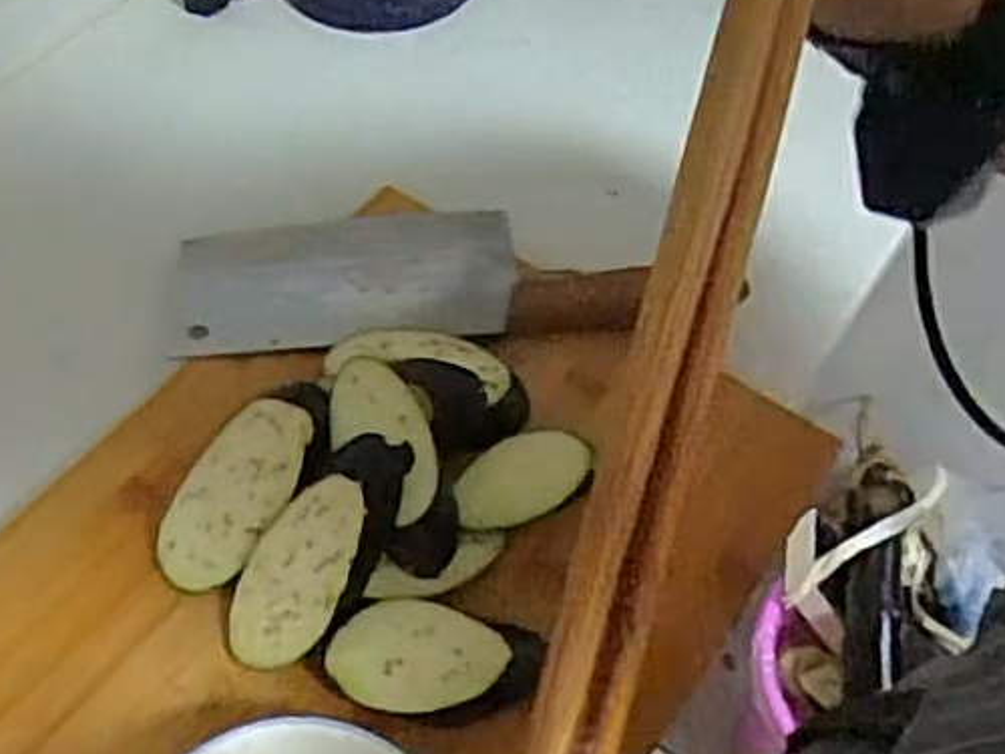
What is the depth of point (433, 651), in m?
0.471
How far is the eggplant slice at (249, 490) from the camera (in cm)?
51.8
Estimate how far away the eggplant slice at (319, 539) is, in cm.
49.7
